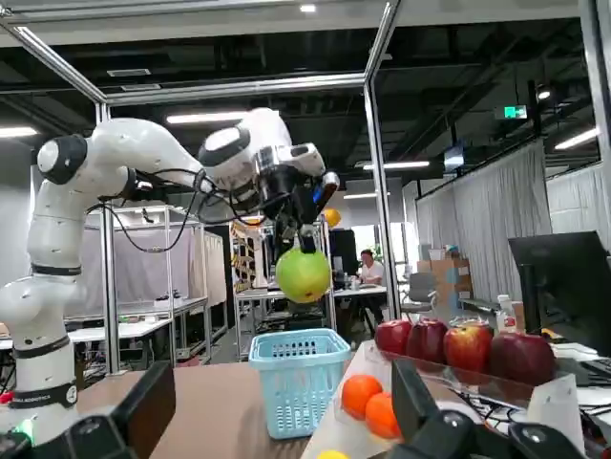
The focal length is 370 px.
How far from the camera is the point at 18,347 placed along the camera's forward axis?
2.601 feet

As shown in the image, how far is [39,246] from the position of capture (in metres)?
0.806

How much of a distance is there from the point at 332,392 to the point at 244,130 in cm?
57.5

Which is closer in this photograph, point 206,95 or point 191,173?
point 191,173

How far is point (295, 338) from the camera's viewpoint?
42.05 inches

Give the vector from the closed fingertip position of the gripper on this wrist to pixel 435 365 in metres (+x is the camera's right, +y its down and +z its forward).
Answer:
(0.209, 0.154, 0.415)

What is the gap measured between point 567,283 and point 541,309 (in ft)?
0.575

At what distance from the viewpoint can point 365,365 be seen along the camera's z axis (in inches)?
27.71

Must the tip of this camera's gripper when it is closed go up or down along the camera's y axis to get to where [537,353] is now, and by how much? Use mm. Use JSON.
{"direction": "down", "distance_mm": 97}

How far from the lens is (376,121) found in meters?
1.547

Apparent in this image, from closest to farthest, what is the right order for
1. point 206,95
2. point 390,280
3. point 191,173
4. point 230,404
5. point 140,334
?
point 191,173, point 230,404, point 390,280, point 206,95, point 140,334

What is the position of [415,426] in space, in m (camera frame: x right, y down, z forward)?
(0.031, 0.056, 0.106)

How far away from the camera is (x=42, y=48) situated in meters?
1.174

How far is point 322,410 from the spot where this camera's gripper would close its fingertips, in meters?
0.730

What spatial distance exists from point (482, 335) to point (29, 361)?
907mm

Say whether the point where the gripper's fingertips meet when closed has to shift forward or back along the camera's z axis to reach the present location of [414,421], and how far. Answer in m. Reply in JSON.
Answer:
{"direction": "back", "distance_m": 0.050}

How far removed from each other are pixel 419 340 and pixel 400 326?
2.48 inches

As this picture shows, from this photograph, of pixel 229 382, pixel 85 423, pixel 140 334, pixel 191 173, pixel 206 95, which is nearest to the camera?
pixel 85 423

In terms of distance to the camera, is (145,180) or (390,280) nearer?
(145,180)

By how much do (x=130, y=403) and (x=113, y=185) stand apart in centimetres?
77.5

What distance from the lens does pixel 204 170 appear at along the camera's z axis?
0.725m

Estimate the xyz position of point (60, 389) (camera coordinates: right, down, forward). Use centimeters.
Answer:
(-55.6, 35.7, 82.7)

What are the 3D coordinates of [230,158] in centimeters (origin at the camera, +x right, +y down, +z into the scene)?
(-13.2, -12.6, 63.9)

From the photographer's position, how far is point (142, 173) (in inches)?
31.45

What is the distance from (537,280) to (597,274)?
9.42 inches

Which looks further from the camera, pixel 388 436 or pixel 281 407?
pixel 281 407

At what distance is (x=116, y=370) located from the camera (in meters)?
1.503
